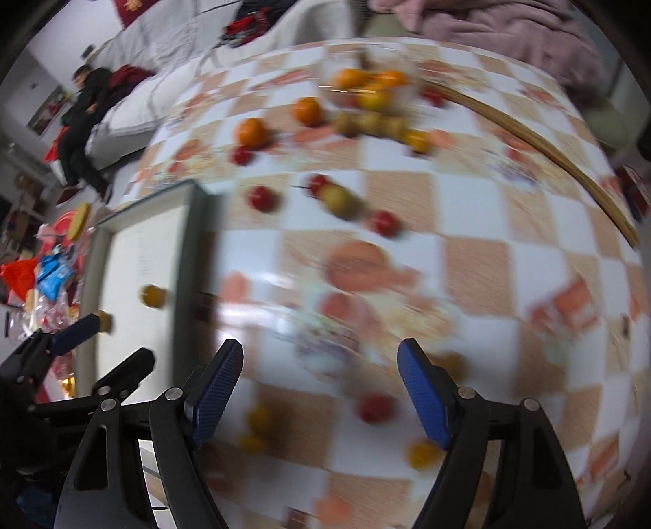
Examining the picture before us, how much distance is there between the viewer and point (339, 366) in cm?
16.9

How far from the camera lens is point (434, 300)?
6.52 inches

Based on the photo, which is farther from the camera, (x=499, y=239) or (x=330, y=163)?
(x=330, y=163)

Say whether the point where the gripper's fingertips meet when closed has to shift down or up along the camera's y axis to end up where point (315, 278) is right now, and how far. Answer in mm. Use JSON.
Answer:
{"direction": "up", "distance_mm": 36}

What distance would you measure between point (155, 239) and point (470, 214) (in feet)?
1.063

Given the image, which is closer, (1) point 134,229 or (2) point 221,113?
(1) point 134,229

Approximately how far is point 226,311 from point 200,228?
0.096m

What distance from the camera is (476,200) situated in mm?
178

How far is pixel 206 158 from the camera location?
270mm

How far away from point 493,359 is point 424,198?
0.140 meters

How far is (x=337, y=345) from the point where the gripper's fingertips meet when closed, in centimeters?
4.7

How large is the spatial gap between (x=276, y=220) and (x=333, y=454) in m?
0.197

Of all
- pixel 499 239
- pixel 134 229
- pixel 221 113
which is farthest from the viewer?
pixel 221 113

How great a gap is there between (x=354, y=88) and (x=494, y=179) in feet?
0.603

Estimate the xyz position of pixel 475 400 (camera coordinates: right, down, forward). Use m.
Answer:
(0.053, 0.042, 0.066)

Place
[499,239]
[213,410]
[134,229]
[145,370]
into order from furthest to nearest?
[134,229], [499,239], [145,370], [213,410]

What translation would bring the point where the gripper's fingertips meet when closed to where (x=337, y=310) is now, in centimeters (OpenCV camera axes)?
(1.2, -1.3, 5.1)

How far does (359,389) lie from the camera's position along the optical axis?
161 millimetres

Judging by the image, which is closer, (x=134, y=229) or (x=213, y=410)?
(x=213, y=410)

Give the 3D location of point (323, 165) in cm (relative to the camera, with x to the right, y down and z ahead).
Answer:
(0.4, -10.7, 22.2)

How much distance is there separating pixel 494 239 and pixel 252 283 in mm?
203

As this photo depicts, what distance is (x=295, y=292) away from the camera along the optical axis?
7.54 inches

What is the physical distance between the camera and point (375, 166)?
0.209m

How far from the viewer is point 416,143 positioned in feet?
0.633

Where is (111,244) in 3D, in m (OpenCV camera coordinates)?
(-0.307, -0.050, 0.272)

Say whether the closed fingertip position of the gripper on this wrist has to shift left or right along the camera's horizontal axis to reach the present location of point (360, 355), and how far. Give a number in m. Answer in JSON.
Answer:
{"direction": "right", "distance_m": 0.028}

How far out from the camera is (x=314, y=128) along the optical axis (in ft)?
0.792
